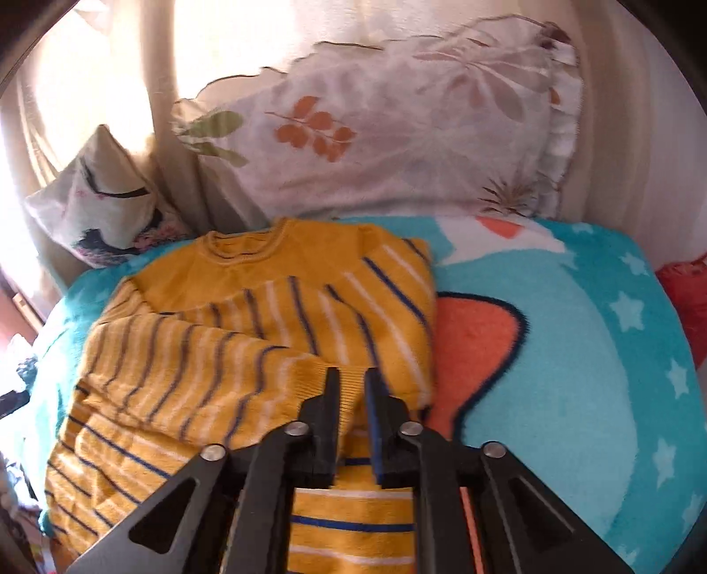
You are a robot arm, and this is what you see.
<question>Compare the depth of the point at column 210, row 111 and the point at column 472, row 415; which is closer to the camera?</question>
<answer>point at column 472, row 415</answer>
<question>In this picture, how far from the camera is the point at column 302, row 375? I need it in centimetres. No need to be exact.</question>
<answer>17</answer>
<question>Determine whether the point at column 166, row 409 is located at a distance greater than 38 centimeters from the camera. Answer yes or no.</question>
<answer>No.</answer>
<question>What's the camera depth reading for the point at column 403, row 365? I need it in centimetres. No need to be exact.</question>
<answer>16</answer>
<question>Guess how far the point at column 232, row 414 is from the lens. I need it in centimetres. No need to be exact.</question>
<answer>17</answer>
